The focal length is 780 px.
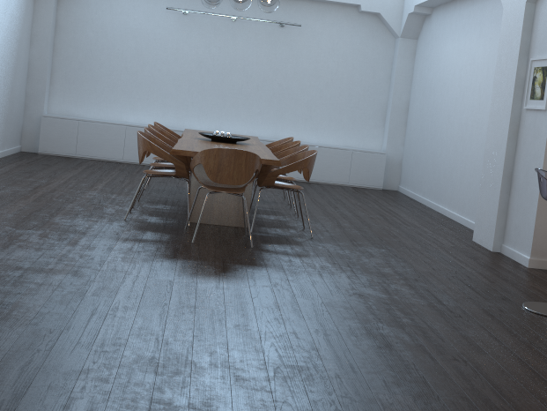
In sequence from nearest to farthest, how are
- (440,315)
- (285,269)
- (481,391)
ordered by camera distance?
(481,391) < (440,315) < (285,269)

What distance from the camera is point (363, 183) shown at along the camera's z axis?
12909 mm

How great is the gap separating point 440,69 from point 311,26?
2.62 meters

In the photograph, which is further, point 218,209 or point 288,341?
point 218,209

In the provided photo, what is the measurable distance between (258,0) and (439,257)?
3.26 m

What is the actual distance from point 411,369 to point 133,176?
292 inches

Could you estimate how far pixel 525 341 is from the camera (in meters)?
4.78

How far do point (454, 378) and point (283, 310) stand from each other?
1.26 m

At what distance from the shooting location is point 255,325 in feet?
14.7

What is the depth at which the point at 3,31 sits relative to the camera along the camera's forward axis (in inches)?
419

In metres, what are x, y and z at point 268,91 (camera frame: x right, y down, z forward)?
(-0.09, -1.91, 13.02)

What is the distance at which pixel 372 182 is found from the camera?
12.9m

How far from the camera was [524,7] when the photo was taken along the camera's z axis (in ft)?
25.1

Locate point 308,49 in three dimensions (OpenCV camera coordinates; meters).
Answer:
(0.59, -2.61, 12.98)

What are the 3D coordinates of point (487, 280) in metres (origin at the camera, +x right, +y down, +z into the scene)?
(1.79, 0.62, 6.52)

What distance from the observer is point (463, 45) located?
10384mm

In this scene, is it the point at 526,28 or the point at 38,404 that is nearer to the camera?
the point at 38,404

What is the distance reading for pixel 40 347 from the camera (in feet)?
12.4

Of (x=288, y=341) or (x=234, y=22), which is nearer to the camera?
(x=288, y=341)

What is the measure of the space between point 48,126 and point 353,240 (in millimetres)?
6548

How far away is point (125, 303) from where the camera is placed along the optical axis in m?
4.64

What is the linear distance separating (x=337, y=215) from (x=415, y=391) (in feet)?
18.5

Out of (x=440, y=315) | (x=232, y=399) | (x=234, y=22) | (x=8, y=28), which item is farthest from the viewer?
(x=234, y=22)
